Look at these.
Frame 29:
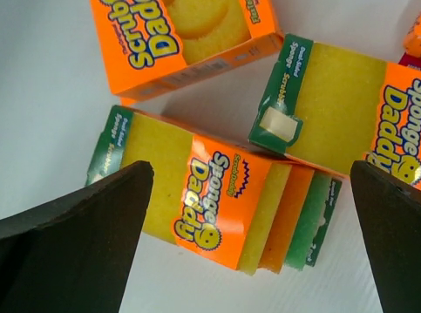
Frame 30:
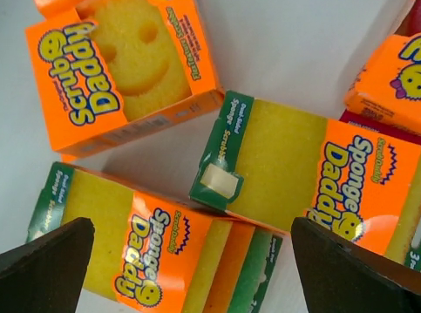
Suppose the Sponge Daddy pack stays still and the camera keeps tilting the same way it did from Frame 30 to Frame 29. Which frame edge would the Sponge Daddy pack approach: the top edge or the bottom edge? The top edge
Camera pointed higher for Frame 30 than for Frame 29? Yes
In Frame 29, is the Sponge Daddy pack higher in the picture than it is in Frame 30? Yes
